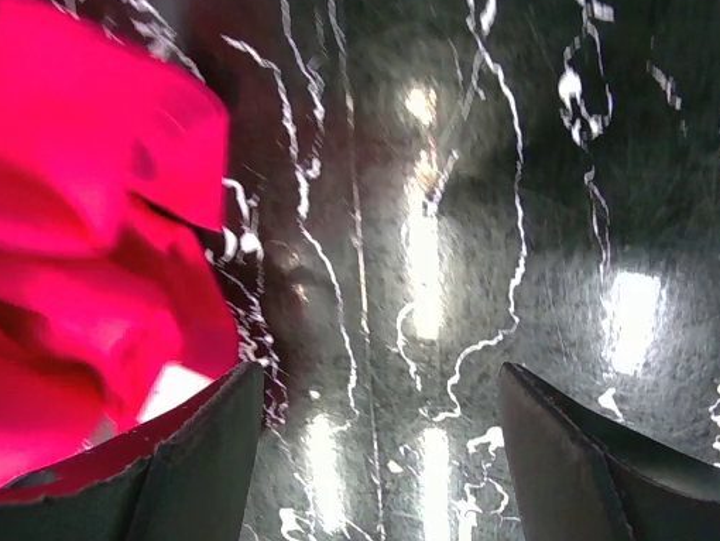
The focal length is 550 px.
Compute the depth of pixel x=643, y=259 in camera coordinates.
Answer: 160 mm
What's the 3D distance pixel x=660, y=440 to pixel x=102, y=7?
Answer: 249 mm
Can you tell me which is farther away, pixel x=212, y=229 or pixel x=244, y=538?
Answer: pixel x=244, y=538
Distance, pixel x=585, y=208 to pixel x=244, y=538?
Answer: 283 mm
